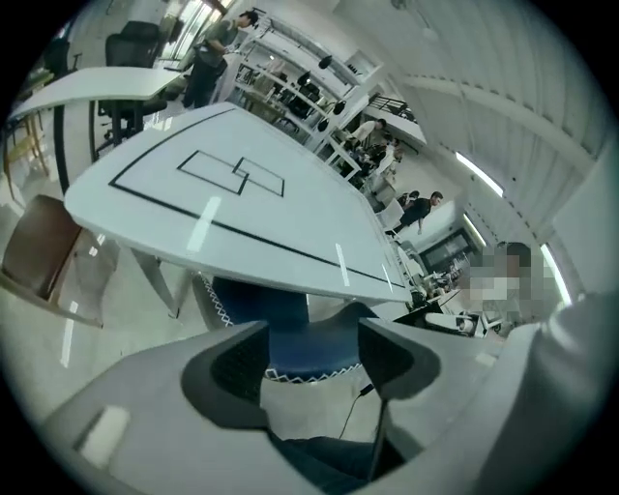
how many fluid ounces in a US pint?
16 US fluid ounces
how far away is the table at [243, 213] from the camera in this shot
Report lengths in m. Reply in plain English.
Roughly 0.182m.
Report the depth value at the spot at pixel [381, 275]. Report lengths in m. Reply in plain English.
The camera is 0.373m from the spot at pixel [381, 275].
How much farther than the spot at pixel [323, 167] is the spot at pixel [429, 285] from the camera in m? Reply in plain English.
The spot at pixel [429, 285] is 1.997m farther back.
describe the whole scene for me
A fisheye view, tilted to one side, looks over a white table marked with black lines in a bright indoor workspace. Chairs sit around it, including a blue one and a brown one, and several people are standing or working in the background. Dark gripper jaws show at the bottom, and part of the right side is pixelated.
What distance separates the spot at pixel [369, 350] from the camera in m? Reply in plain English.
Somewhere near 0.069m.
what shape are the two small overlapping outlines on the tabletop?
Squares or rectangles
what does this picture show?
A wide fisheye shot from a gripper facing a white table with black line markings, in a busy room with chairs, shelving and people.
